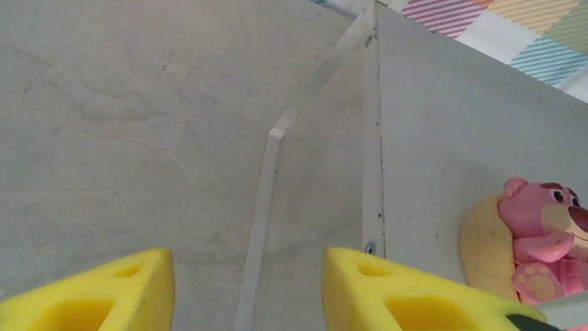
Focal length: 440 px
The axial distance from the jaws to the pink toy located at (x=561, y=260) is 0.046 m.
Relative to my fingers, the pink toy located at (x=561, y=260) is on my right.
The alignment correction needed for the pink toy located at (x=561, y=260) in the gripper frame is 0.111 m right and 0.045 m down.
